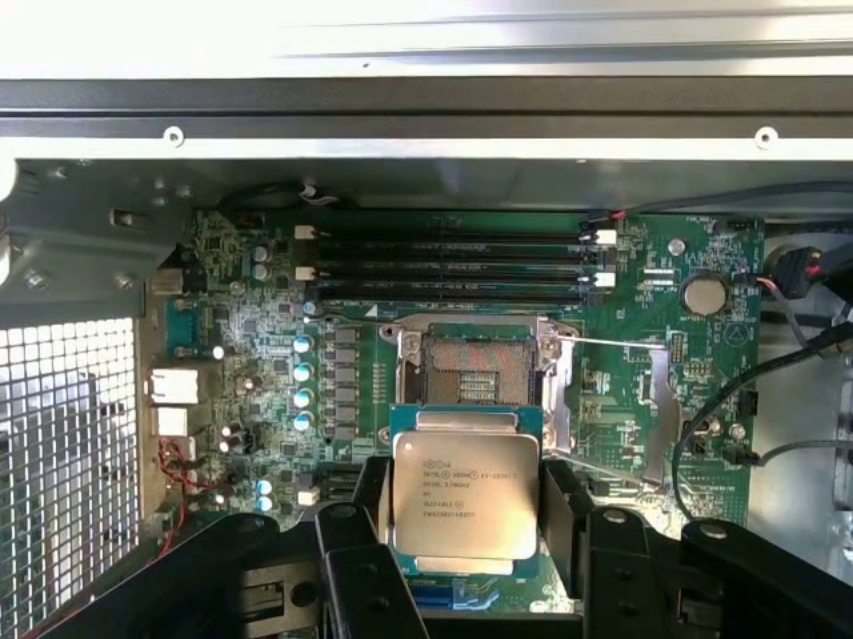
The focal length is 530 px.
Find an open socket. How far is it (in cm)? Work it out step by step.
Pixel: (471, 373)
Endpoints: (396, 367), (569, 384)
Span in the image = sqrt((569 - 396)**2 + (384 - 367)**2) = 174 px
True span ~ 9.0 cm
Distance = focal length * true span / span in the image = 530 * 9.0 / 174 = 27.4 cm
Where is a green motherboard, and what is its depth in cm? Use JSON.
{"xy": [247, 312], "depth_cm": 28.7}
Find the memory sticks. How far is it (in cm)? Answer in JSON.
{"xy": [453, 260], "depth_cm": 27.4}
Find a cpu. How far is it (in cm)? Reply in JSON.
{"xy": [464, 486], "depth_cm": 14.0}
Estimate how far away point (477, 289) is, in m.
0.28
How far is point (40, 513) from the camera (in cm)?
18.9
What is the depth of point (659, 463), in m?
0.28
